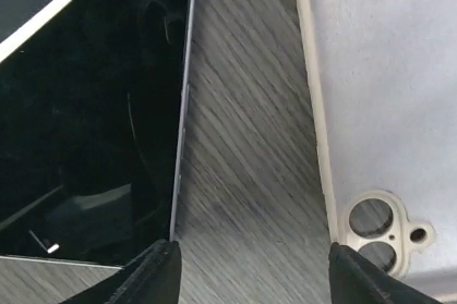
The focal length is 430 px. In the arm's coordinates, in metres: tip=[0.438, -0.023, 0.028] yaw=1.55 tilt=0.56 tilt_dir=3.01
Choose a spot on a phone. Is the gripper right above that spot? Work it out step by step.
Phone: pixel (69, 111)
Going straight down, the gripper lands at: (250, 239)
Offset right in the picture ≈ -0.058 m
Offset up in the picture ≈ 0.050 m
Picture right, in the arm's axes = (cos(yaw), sin(yaw)) = (cos(1.55), sin(1.55)) = (0.021, 1.000)
Picture up, in the arm's axes = (-sin(yaw), cos(yaw)) = (-1.000, 0.021)
Move = offset right × picture right + offset up × picture up = -0.058 × (0.021, 1.000) + 0.050 × (-1.000, 0.021) = (-0.051, -0.057) m
New position = tip + move = (0.438, -0.023) + (-0.051, -0.057) = (0.387, -0.080) m
Distance to move = √((-0.051)² + (-0.057)²) = 0.076 m
Lined up (within 0.02 m)? 0.076 ≥ 0.02, so no
